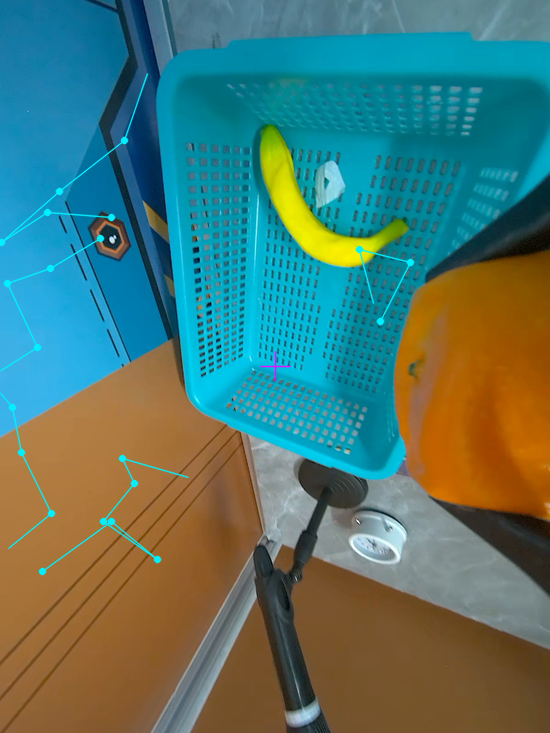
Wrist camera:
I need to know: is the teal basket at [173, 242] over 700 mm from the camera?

nope

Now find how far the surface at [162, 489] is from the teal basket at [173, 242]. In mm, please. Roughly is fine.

342 mm

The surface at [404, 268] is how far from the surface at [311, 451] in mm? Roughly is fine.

224 mm

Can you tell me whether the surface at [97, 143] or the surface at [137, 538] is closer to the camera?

the surface at [97, 143]

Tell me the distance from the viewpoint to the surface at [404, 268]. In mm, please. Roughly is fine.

328 mm

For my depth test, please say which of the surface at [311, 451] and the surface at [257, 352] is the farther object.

the surface at [257, 352]

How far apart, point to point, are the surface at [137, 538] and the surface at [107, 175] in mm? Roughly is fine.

447 mm

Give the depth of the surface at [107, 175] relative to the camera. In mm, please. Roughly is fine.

326 mm

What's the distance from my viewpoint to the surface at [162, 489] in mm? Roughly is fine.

447 mm

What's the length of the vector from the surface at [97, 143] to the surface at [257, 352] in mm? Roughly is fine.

285 mm

